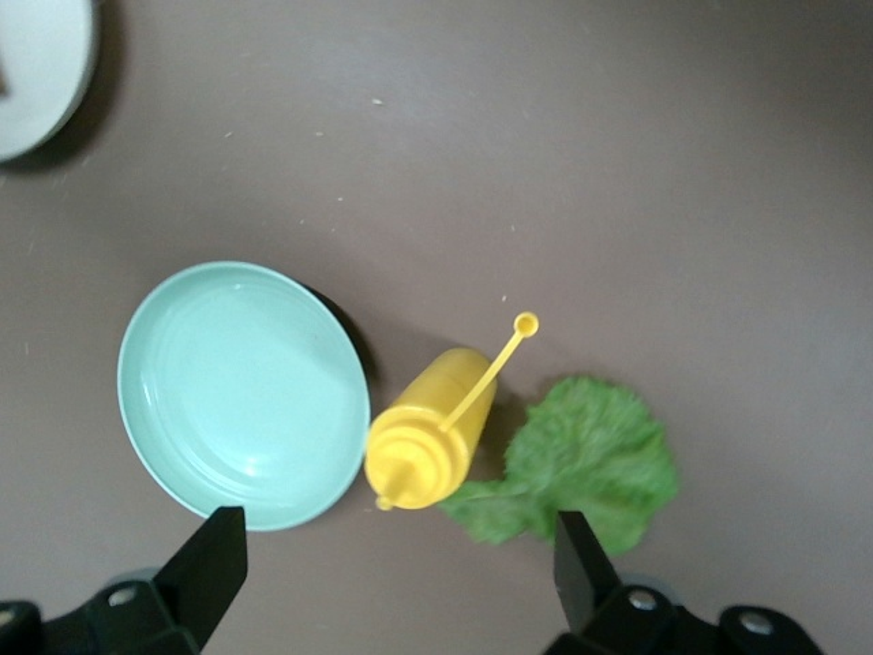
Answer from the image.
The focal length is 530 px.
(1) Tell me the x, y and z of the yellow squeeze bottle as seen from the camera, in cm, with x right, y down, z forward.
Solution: -0.7, 4.6, 21.9
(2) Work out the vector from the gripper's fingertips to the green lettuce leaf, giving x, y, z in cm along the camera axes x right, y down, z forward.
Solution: 10.8, 2.1, 17.9
